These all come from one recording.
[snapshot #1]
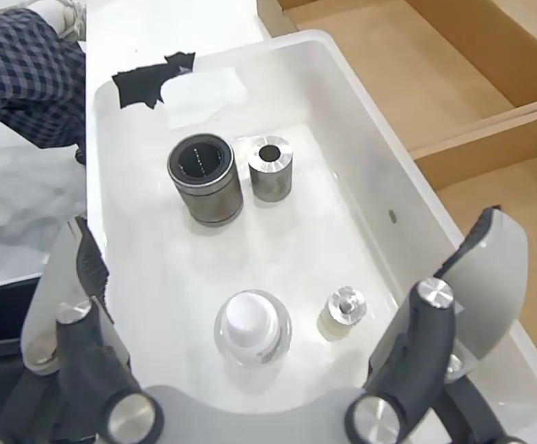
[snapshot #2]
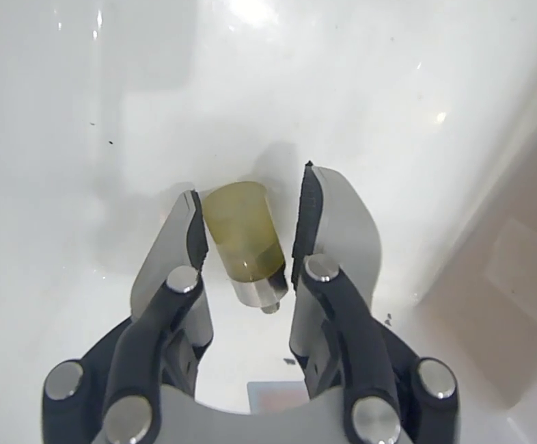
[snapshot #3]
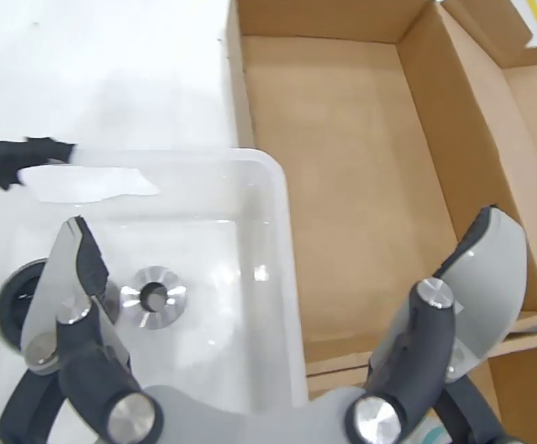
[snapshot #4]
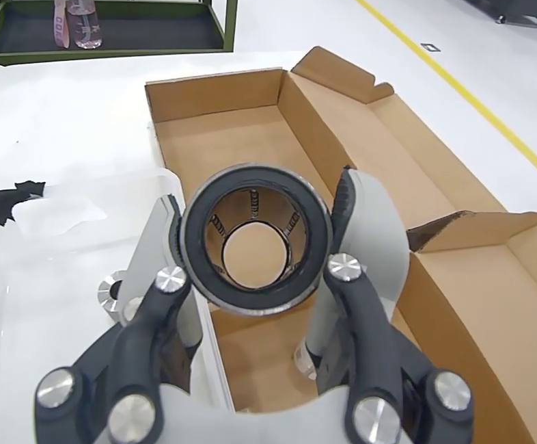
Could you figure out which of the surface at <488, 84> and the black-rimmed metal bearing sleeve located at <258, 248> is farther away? The surface at <488, 84>
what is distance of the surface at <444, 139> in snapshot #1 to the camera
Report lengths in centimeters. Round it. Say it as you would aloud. Twenty-five centimetres
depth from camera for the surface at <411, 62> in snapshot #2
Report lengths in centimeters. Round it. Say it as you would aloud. Twelve centimetres
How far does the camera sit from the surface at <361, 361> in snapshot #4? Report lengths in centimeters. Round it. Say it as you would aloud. Seven centimetres
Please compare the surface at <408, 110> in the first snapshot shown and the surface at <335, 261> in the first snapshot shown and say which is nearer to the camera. The surface at <335, 261> in the first snapshot shown
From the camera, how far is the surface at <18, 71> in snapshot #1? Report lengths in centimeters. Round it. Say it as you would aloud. Thirty-nine centimetres
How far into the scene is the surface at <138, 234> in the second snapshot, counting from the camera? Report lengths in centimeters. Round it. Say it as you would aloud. Fourteen centimetres
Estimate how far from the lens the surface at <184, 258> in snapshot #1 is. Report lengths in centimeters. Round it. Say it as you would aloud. Twenty-nine centimetres
